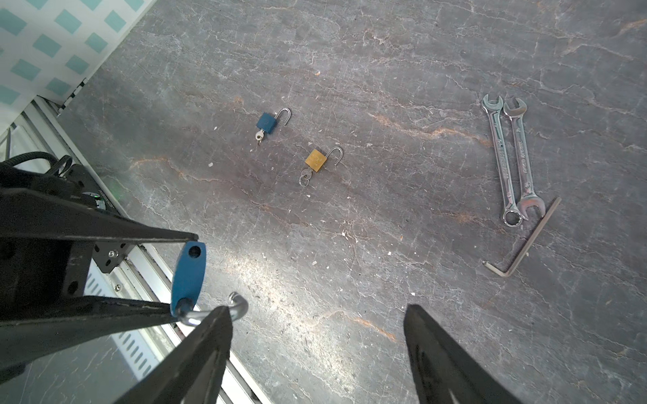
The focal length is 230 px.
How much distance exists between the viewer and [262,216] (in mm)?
338

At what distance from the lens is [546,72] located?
30.4 cm

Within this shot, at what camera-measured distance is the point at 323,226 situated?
0.32m

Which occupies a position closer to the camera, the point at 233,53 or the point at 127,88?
the point at 233,53

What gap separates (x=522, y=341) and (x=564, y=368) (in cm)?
4.3

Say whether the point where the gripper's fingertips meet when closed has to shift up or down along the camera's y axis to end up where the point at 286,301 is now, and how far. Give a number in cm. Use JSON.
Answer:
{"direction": "down", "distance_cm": 8.8}

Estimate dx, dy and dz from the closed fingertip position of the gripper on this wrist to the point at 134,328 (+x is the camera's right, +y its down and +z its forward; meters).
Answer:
(-0.096, 0.016, 0.025)

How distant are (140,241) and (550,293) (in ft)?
1.32

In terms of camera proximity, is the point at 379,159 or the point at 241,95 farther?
the point at 241,95

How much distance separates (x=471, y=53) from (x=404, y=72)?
0.10 meters

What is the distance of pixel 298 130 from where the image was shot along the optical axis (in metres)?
0.35

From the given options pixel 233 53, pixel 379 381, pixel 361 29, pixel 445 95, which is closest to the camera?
pixel 379 381

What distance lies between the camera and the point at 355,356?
0.929ft

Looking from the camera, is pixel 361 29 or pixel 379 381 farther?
pixel 361 29

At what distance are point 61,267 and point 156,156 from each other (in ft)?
0.98

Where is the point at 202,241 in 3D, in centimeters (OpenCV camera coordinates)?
(-17.7, 6.9, 34.8)

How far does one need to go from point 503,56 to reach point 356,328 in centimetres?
40.4

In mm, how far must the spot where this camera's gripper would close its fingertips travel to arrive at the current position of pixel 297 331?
241

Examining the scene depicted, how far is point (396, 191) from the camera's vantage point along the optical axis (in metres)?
0.31

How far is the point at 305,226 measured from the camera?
32.4cm

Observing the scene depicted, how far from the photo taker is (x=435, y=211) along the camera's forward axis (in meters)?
0.30

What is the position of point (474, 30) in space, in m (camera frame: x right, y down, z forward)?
(0.230, -0.224, 0.332)

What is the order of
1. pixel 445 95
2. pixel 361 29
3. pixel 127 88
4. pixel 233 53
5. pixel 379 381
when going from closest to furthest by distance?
pixel 379 381, pixel 445 95, pixel 361 29, pixel 233 53, pixel 127 88

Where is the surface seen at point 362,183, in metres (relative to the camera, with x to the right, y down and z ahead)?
(0.063, -0.014, 0.321)

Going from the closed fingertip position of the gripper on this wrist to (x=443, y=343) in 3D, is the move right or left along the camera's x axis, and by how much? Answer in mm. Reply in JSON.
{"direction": "right", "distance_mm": 40}

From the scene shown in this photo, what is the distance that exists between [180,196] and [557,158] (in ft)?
1.75

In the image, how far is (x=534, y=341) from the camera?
0.26 meters
